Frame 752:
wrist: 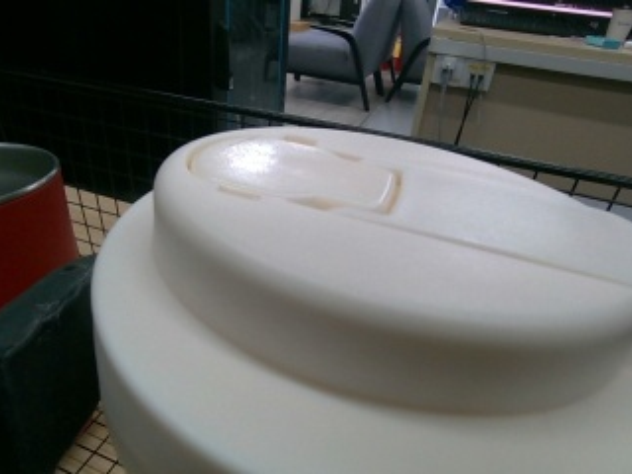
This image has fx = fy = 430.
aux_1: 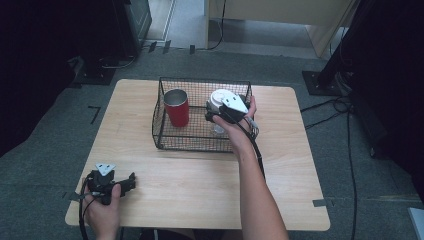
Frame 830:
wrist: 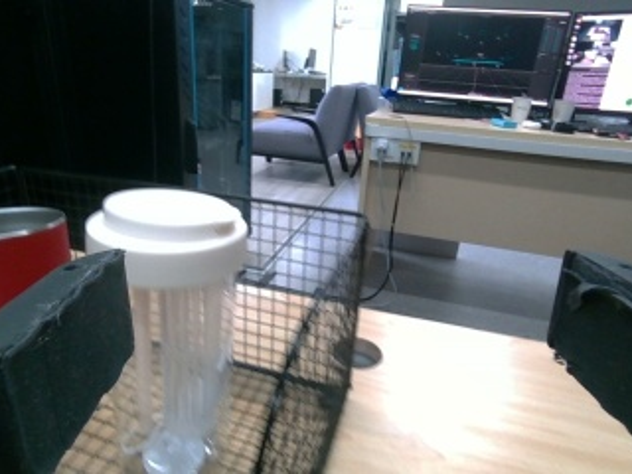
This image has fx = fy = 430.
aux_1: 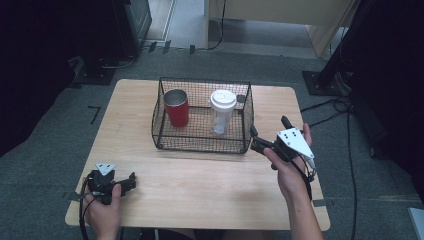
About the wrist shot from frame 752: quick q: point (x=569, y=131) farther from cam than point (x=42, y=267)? yes
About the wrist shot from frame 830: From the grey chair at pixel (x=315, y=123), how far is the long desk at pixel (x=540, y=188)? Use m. 2.10 m
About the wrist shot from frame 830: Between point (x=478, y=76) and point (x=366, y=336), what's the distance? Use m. 1.59 m
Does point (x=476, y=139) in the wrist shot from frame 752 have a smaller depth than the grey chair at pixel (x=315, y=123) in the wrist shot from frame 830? yes
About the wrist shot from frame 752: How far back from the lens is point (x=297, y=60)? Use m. 2.99 m
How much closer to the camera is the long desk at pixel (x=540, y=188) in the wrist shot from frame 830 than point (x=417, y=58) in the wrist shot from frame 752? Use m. 1.75 m
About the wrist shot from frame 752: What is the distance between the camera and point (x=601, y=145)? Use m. 1.25 m
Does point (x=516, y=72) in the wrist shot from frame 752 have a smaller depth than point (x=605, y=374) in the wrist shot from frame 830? no
